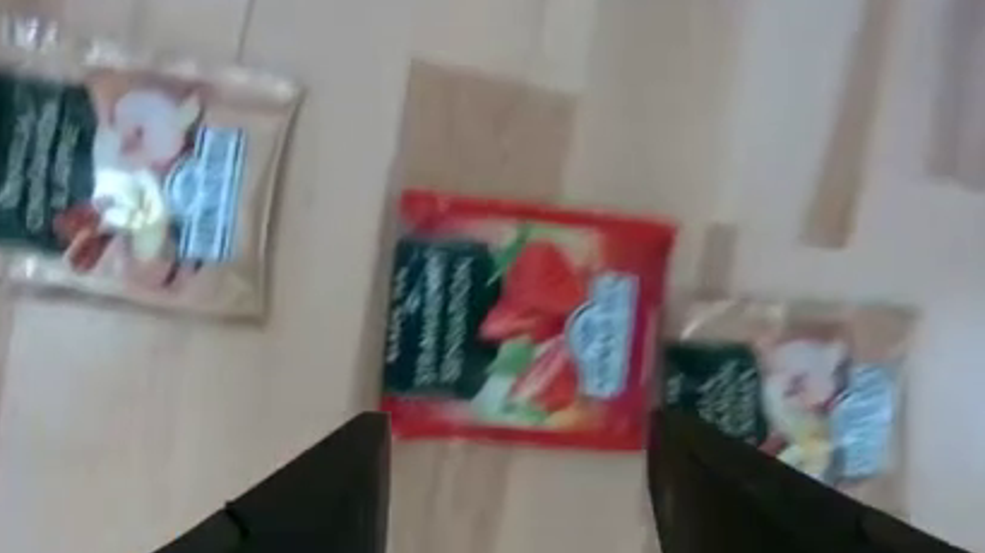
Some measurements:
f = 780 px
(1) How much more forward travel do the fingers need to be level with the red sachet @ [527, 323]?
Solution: 3.9in
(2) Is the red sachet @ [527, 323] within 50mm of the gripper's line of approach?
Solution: yep
